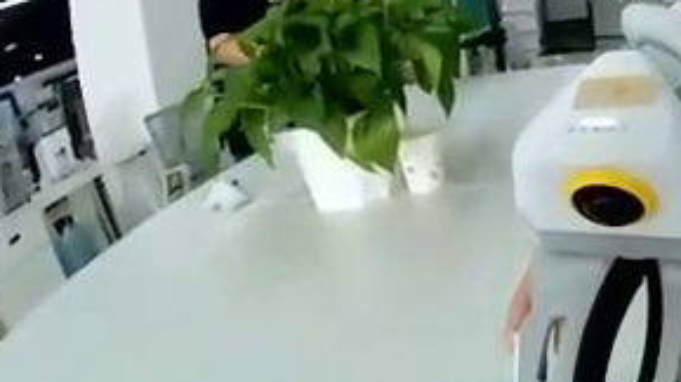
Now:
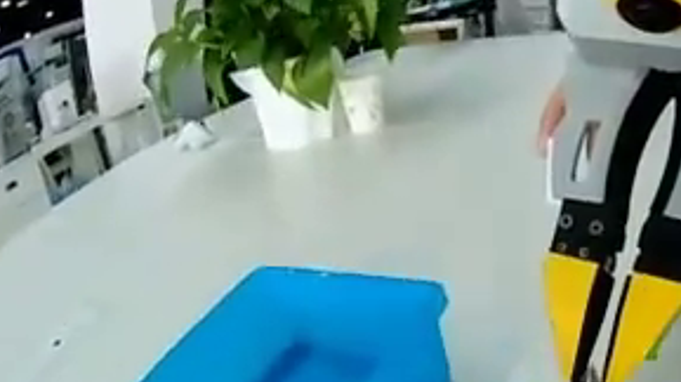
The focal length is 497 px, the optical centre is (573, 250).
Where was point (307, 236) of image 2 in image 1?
[420, 326]
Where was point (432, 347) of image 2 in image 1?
out of view
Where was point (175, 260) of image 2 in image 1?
[260, 356]
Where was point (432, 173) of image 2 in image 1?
[528, 243]
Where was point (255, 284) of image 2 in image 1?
out of view
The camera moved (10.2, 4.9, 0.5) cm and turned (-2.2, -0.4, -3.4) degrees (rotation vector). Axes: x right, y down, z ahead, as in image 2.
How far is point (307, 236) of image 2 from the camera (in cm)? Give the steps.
Match in image 1: (420, 326)
Lens distortion: too large to triangulate
Depth ≈ 37.4 cm
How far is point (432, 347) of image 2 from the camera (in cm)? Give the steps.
Match in image 1: out of view, so can't triangulate
Depth ≈ 21.2 cm
